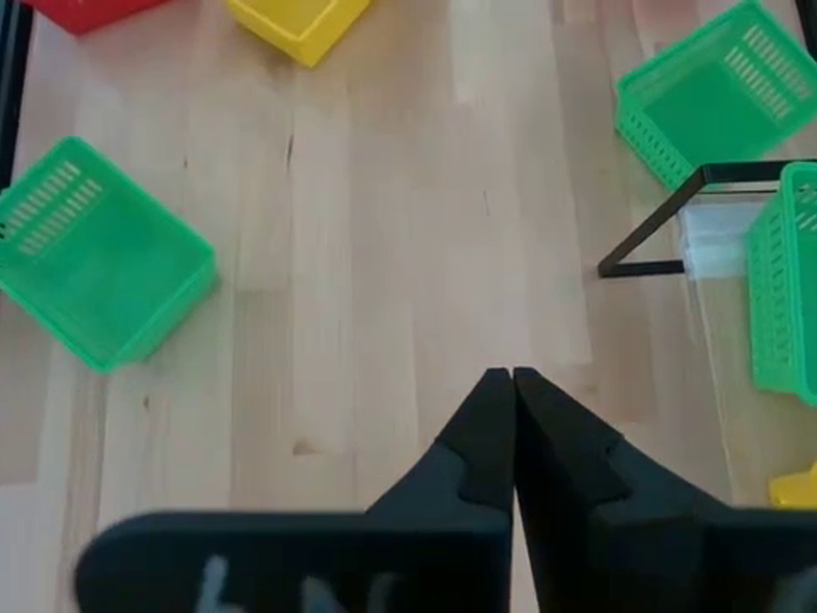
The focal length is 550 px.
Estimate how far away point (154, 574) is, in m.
0.034
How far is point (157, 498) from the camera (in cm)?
40.5
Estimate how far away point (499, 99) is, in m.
0.493
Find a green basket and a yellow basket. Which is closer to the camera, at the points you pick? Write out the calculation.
Green basket: pixel (77, 240), depth ≈ 44.4 cm
Yellow basket: pixel (300, 24), depth ≈ 50.1 cm
Compare the depths: 44.4 < 50.1
Answer: green basket
